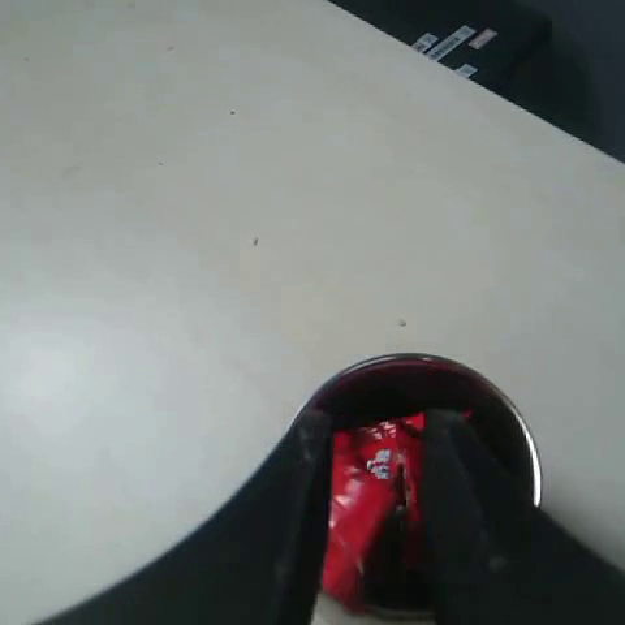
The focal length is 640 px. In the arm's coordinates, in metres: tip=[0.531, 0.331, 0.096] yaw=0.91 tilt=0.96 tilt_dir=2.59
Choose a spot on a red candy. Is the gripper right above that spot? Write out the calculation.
Red candy: pixel (361, 509)
Where the gripper would land: (398, 505)
Offset right in the image ≈ -0.009 m
Offset up in the image ≈ 0.000 m
Image right, in the arm's axes = (cos(yaw), sin(yaw)) = (cos(0.91), sin(0.91)) = (0.614, 0.790)
Image up, in the arm's axes = (-sin(yaw), cos(yaw)) = (-0.790, 0.614)
Move = offset right × image right + offset up × image up = -0.009 × (0.614, 0.790) + 0.000 × (-0.790, 0.614) = (-0.006, -0.007) m
Goal = tip + move = (0.531, 0.331) + (-0.006, -0.007) = (0.525, 0.324) m
Distance to move = √((-0.006)² + (-0.007)²) = 0.009 m
Lined up (within 0.02 m)? 0.009 < 0.02, so yes
